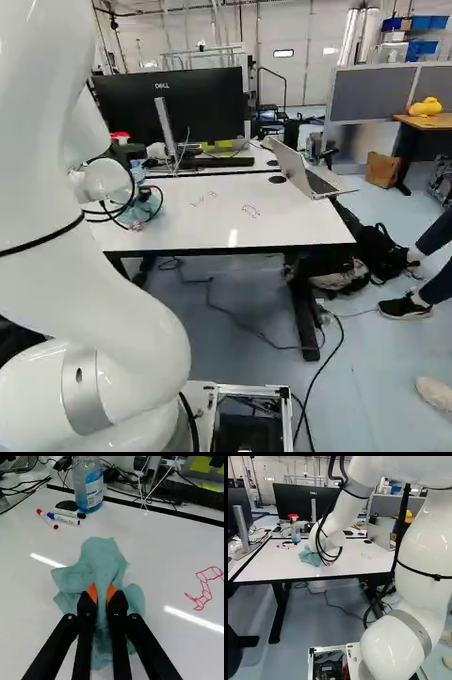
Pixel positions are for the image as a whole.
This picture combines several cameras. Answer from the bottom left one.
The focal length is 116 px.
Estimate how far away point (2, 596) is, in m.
0.25
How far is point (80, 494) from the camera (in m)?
0.37
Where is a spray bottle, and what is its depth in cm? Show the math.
Position in the image: (88, 485)
Endpoints: (73, 481), (103, 480)
Size in pixels = √((103 − 73)² + (481 − 480)²) = 30 px
Physical size ≈ 9.8 cm
Depth = focal length × physical size ÷ size in pixels = 116 × 9.8 ÷ 30 = 37.9 cm
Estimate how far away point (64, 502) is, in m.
0.46
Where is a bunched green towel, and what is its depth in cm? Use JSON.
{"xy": [104, 560], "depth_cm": 18.5}
